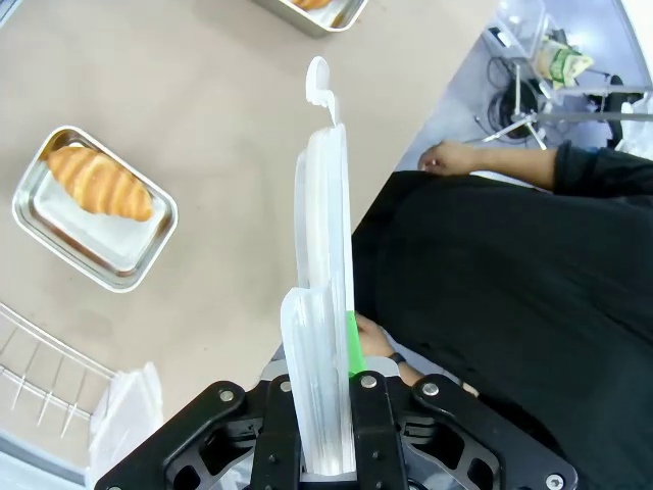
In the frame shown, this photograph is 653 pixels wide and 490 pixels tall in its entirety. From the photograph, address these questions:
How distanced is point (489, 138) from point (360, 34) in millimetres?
1487

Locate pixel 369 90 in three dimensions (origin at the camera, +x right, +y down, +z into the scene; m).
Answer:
(0.064, -0.242, 0.512)

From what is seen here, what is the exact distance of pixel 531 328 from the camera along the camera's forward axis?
0.384 meters

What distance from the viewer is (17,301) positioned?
1.184ft

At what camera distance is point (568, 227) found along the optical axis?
15.06 inches

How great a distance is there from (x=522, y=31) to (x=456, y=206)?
6.258ft

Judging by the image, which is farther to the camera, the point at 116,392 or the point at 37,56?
the point at 116,392

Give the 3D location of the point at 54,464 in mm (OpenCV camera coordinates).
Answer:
(-439, 340, 411)

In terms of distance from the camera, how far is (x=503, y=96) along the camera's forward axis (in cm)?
176.3

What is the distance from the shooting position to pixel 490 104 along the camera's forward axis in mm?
1745

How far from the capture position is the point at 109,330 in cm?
42.7

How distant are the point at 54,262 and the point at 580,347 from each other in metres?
0.624

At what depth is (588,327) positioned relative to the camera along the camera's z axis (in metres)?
0.326

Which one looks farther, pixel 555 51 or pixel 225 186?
pixel 555 51

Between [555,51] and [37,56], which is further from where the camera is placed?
[555,51]

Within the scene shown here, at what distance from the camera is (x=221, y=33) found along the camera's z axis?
406 millimetres

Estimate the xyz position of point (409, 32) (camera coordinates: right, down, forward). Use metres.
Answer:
(0.135, -0.359, 0.518)

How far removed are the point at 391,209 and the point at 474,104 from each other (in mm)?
1428

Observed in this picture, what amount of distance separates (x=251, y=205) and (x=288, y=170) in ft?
0.223

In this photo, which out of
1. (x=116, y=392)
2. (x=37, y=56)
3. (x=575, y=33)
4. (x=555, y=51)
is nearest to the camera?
(x=37, y=56)

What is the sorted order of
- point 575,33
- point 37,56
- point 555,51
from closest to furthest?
point 37,56
point 555,51
point 575,33

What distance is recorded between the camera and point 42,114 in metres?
0.333

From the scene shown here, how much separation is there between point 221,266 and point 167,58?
280mm
